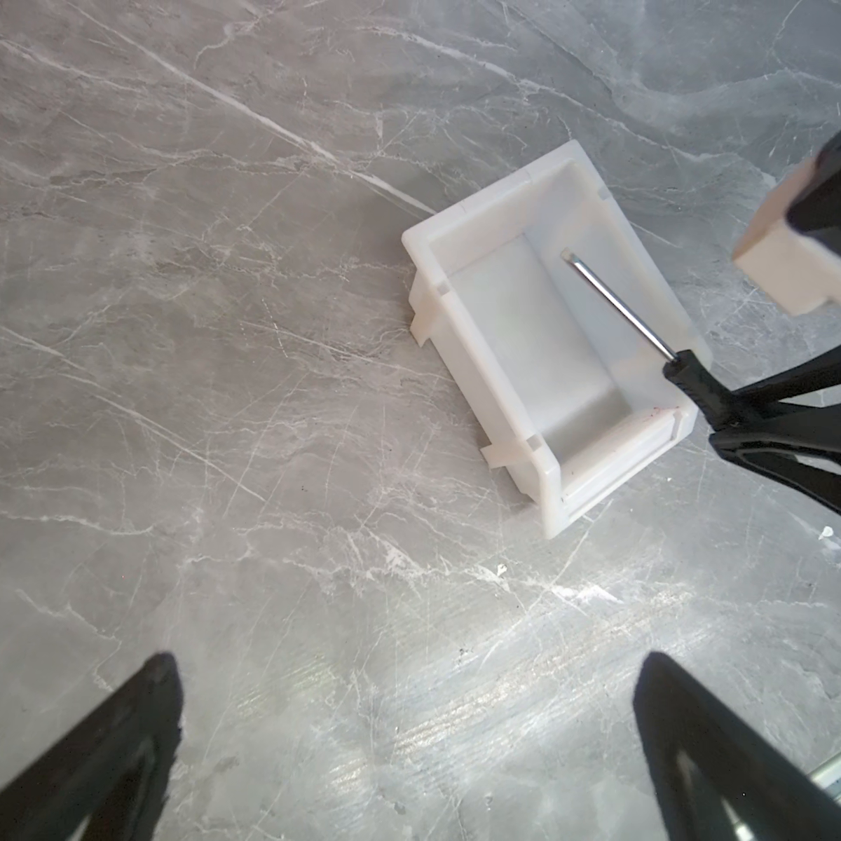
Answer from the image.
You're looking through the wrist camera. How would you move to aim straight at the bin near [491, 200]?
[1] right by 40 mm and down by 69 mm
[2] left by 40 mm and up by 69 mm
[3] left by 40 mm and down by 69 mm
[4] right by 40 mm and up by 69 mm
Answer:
4
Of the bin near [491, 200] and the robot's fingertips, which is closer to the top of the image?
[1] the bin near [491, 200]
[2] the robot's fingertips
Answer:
1
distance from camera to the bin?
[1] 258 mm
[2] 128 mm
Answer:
1
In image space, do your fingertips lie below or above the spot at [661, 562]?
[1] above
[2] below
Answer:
2
